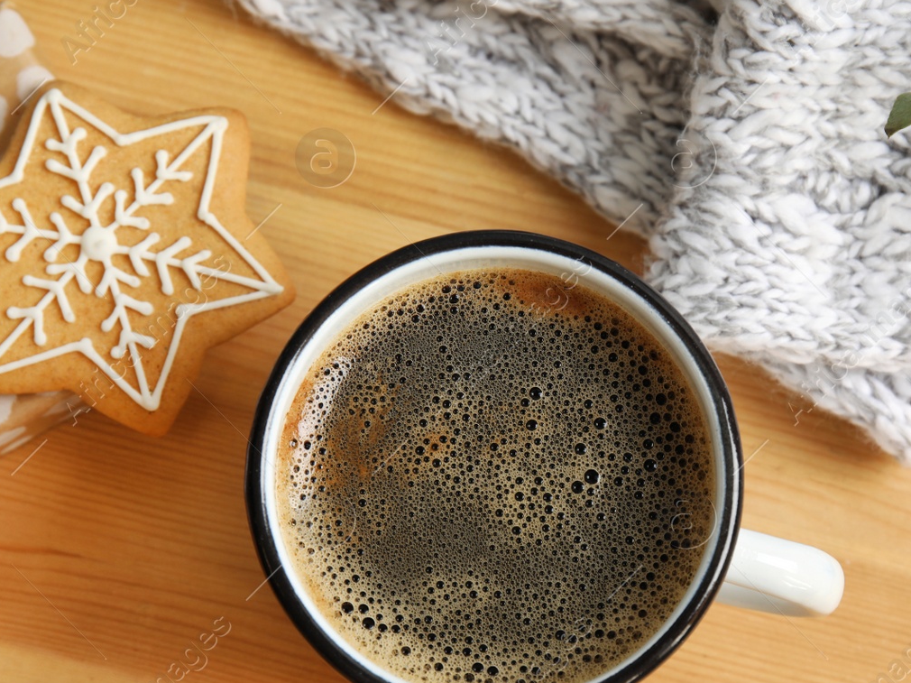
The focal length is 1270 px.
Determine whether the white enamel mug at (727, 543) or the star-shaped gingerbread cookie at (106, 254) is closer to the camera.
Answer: the white enamel mug
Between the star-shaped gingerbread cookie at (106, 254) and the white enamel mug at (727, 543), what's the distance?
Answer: 13.7 centimeters
